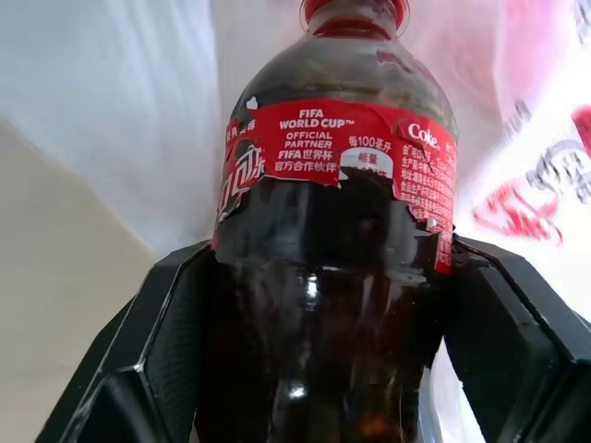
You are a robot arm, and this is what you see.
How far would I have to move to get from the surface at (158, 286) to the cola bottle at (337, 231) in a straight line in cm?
3.6 cm
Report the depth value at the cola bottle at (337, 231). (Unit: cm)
6.7 cm
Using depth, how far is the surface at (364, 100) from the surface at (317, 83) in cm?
1.0 cm
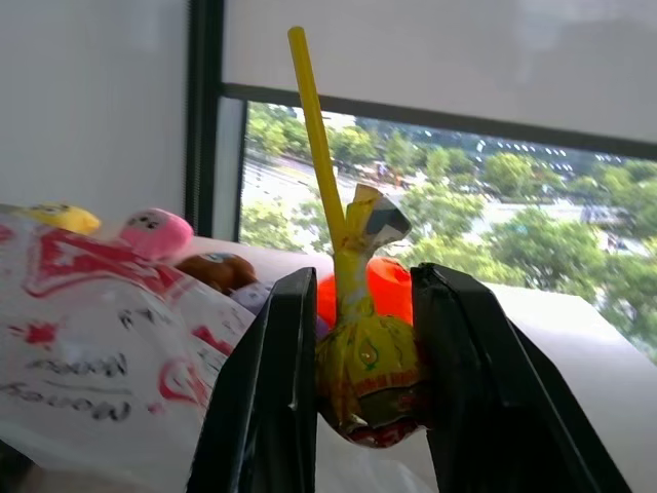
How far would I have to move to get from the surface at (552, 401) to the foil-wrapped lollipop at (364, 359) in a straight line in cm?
3.1 cm
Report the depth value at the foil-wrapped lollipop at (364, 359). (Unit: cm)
7.7 cm
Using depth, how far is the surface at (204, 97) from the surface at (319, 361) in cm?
83.1 cm
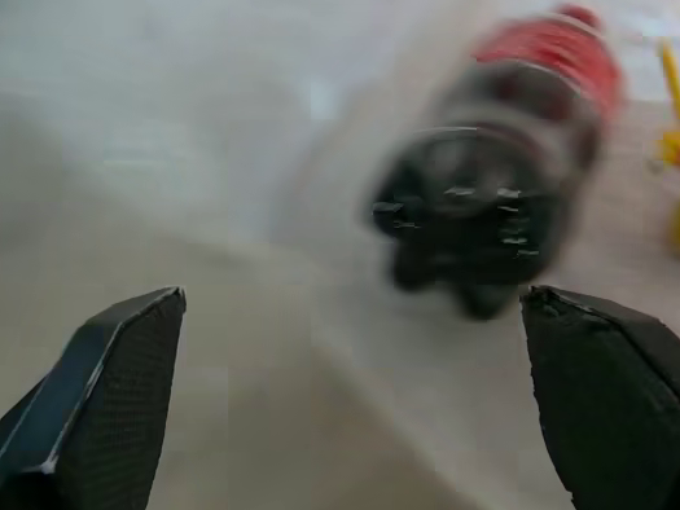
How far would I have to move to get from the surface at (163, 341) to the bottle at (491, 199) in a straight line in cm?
7.5 cm
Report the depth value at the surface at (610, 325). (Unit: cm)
7.4 cm
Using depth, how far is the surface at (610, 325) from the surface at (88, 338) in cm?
7.3 cm
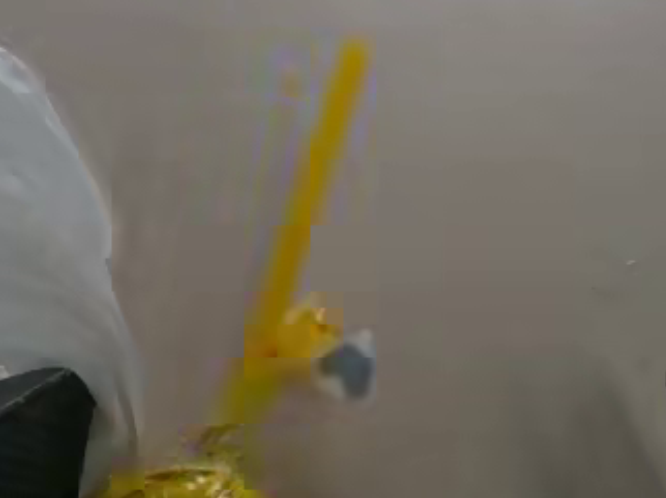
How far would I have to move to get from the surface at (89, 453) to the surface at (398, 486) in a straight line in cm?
4.0 cm
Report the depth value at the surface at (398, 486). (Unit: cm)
10.5 cm
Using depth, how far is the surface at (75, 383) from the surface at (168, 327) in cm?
2.6 cm
